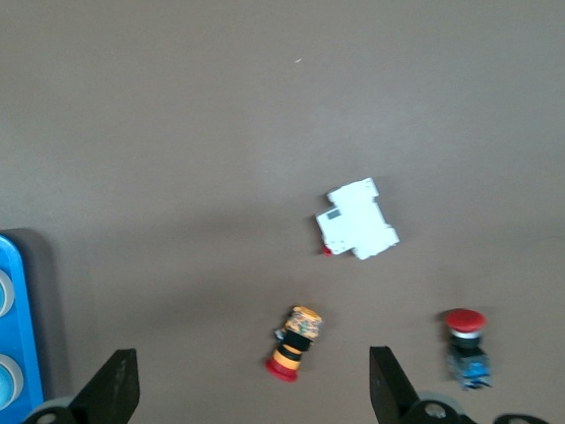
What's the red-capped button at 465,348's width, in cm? My estimate is 3 centimetres.
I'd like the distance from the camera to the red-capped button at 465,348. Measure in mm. It's roughly 413 millimetres from the lens.
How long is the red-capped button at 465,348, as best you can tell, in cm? around 8 centimetres
